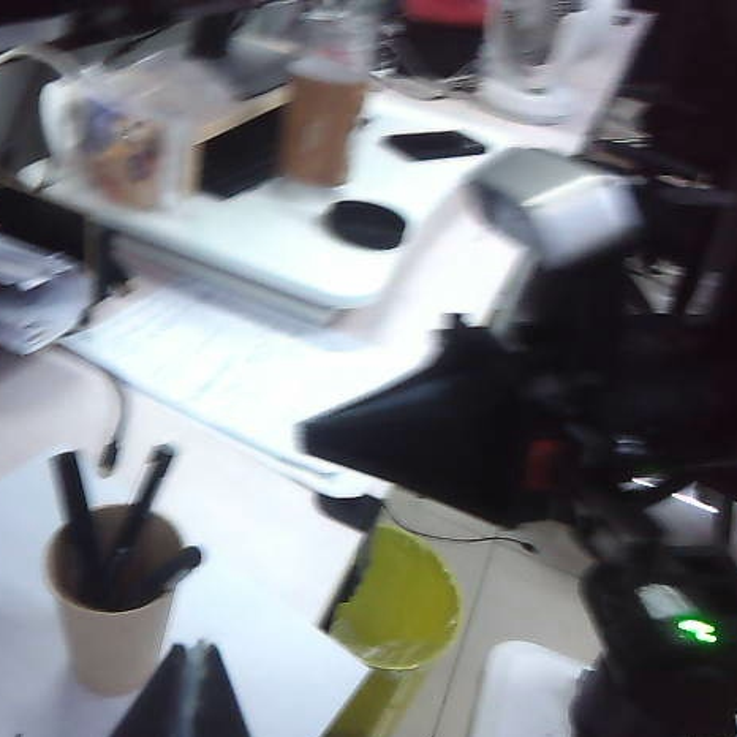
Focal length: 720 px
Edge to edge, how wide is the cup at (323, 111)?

8.3 cm

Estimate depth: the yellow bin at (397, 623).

115.6 cm

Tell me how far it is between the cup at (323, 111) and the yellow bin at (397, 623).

78.7 cm

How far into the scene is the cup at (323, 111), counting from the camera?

83.2 cm

